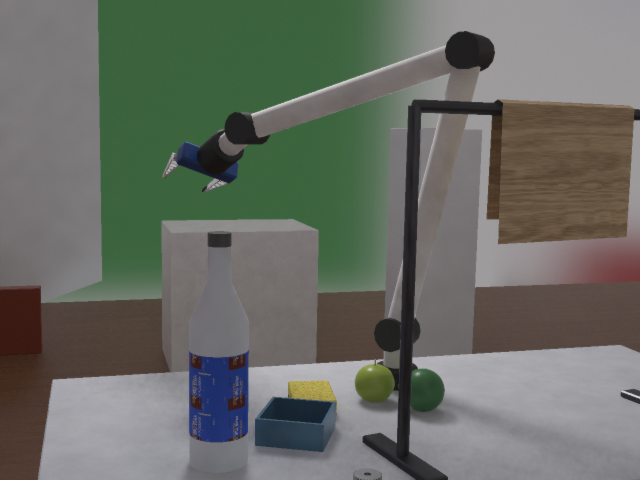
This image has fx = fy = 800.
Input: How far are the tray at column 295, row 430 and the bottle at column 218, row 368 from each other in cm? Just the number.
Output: 16.5
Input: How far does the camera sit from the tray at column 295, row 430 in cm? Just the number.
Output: 109.2
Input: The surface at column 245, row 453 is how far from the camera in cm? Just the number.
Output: 103.9
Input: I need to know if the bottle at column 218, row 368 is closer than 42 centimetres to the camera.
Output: No.
